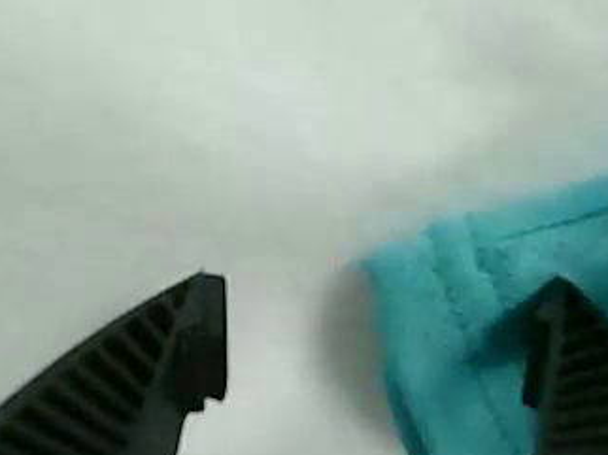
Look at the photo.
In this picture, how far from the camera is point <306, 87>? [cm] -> 13.5 centimeters
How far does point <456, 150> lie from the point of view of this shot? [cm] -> 13.6 centimeters
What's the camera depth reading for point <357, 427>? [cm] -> 14.7 centimeters
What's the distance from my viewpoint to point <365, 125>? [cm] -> 13.6 centimeters
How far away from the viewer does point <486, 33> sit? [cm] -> 13.2 centimeters
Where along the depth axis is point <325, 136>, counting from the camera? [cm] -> 13.7 centimeters
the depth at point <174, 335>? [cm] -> 11.7 centimeters
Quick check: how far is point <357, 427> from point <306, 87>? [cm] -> 5.8 centimeters
